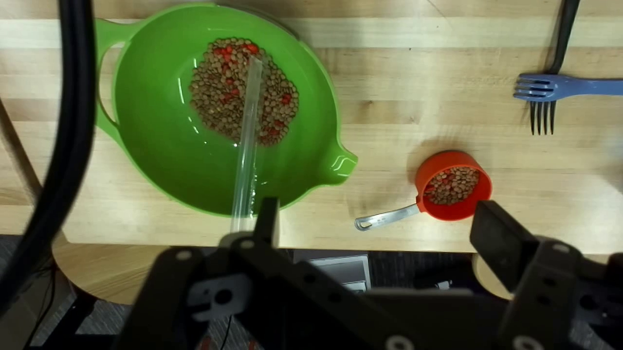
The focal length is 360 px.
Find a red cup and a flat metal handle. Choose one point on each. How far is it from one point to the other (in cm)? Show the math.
Red cup: pixel (457, 212), depth ≈ 40.6 cm
Flat metal handle: pixel (389, 217), depth ≈ 40.5 cm
Gap across the image ≈ 7.8 cm
Depth gap = 40.6 - 40.5 = 0.1 cm
Straight-line distance = √(gap across the image² + depth gap²) = √(7.8² + 0.1²) = 7.8 cm
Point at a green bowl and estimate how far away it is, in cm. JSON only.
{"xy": [155, 131], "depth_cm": 33.8}
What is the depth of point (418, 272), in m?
1.949
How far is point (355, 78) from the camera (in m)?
0.352
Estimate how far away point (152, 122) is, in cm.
33.5
